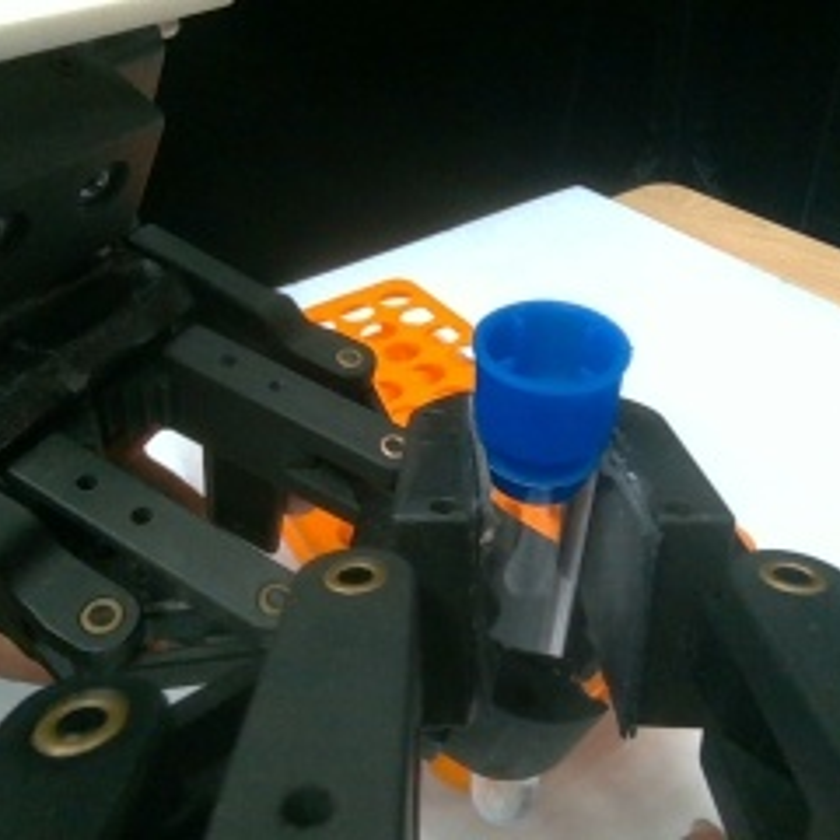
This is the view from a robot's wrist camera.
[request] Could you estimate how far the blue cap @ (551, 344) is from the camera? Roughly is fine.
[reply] 8 cm.
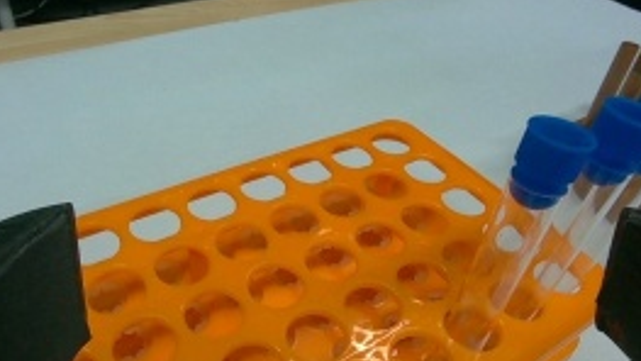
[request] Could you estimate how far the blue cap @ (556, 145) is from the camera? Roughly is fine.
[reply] 12 cm.
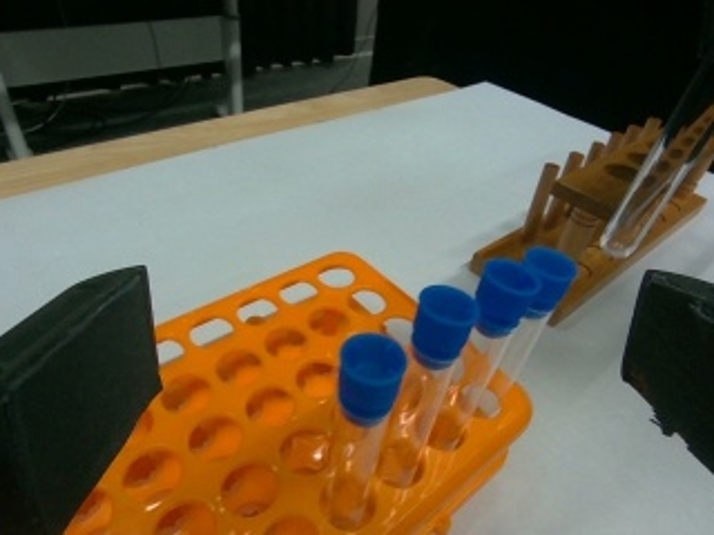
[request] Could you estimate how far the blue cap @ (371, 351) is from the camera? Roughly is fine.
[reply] 12 cm.
